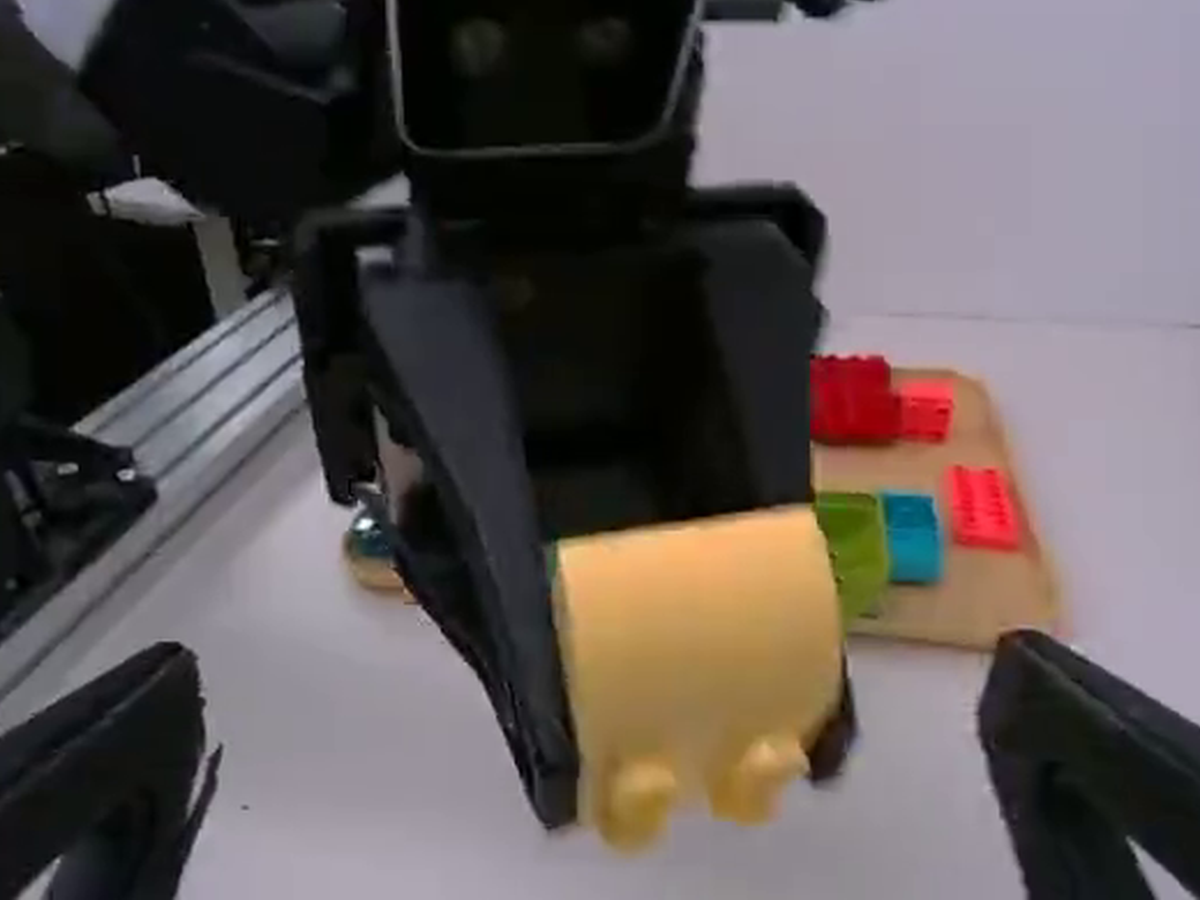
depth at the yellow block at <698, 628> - 4 inches
